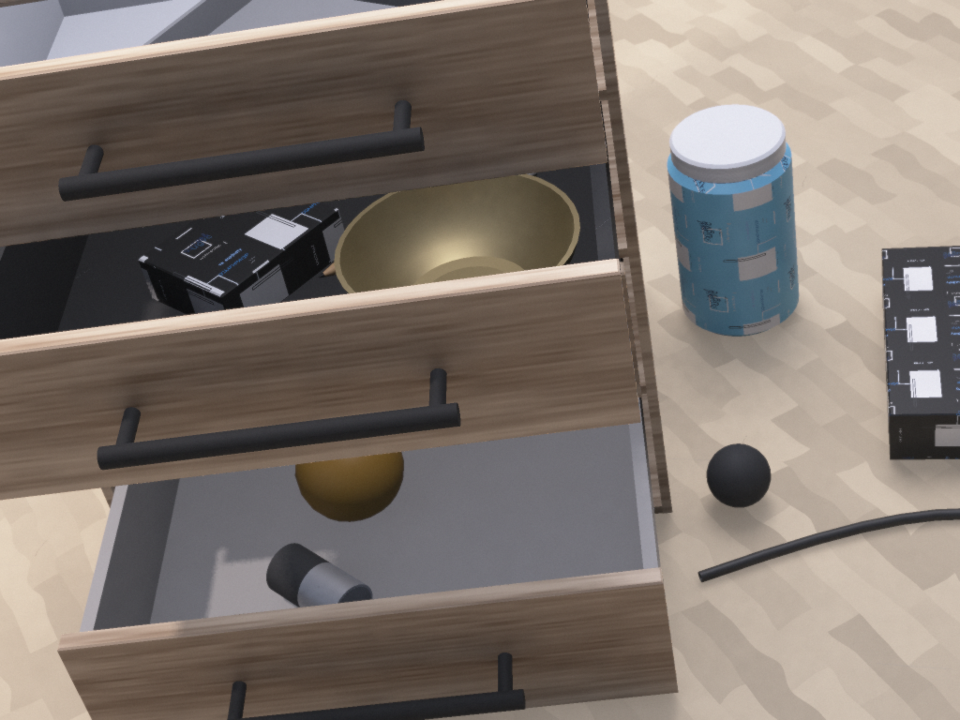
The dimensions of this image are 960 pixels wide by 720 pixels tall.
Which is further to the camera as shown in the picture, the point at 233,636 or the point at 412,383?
the point at 233,636

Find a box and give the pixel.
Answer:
[242,258]

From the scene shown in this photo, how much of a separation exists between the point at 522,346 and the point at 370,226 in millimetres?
169

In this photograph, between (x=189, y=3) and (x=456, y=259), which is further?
(x=189, y=3)

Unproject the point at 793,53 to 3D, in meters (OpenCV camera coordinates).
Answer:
(0.274, -0.268, 1.430)

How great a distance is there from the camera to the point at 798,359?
3.679 ft

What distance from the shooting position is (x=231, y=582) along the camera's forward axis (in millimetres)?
1034

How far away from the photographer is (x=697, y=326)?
1.166 meters

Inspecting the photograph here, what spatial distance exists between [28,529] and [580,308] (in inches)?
21.06

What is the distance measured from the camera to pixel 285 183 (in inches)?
31.10

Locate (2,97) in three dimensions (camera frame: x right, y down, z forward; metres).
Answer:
(-0.222, -0.122, 0.760)

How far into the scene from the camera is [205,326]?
751mm

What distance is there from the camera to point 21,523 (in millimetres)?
1124

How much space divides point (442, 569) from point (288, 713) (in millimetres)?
165

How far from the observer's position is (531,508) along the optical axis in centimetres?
104.1

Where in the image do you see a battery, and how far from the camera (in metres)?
(312, 578), 0.980 metres

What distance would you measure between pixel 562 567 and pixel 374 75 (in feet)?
1.212

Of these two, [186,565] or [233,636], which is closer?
[233,636]

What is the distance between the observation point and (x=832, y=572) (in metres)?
0.971
